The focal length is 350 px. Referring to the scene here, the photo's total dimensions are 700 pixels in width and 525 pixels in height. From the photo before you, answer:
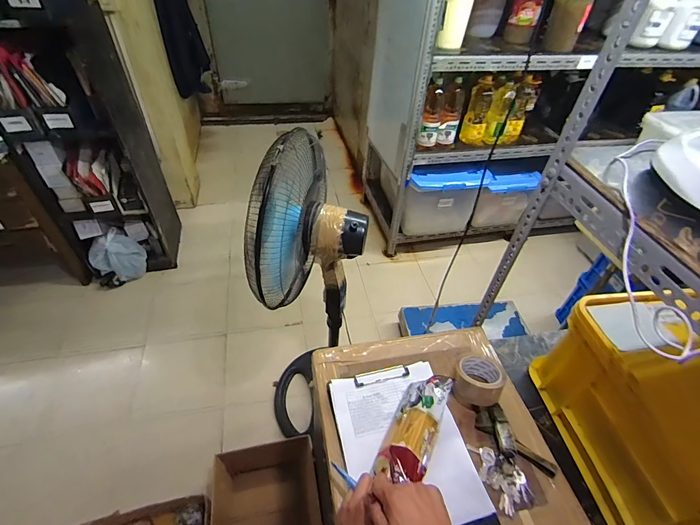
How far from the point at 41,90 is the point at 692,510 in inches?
89.38

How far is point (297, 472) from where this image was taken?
1418 millimetres

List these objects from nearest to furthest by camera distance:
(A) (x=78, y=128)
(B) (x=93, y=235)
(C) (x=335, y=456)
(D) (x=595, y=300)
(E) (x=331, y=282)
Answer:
1. (C) (x=335, y=456)
2. (D) (x=595, y=300)
3. (E) (x=331, y=282)
4. (A) (x=78, y=128)
5. (B) (x=93, y=235)

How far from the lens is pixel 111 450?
5.203 feet

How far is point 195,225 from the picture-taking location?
2515mm

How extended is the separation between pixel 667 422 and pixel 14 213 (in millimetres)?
2526

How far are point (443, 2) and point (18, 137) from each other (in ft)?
6.205

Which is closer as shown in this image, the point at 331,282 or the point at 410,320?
the point at 331,282

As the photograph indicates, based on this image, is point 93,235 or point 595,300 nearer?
point 595,300

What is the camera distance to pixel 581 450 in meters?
0.781

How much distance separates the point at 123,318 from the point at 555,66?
105.38 inches

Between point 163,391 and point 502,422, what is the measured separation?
1.672 meters

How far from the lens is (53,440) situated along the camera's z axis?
1594 millimetres

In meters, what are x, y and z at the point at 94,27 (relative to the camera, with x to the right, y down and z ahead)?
(-1.149, -1.056, 1.586)

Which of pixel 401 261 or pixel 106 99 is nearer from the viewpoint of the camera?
pixel 106 99

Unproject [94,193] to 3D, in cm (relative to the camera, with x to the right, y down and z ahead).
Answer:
(-125.4, -33.8, 173.3)

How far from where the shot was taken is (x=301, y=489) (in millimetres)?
1407

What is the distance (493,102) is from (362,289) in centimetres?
128.3

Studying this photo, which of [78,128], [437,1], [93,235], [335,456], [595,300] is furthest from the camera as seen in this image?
[93,235]

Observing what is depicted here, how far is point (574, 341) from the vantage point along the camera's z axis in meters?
0.766

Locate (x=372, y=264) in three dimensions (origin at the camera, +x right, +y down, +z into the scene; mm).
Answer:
(155, 11, 2408)

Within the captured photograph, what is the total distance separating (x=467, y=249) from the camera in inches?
101.58

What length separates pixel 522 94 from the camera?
6.370 ft
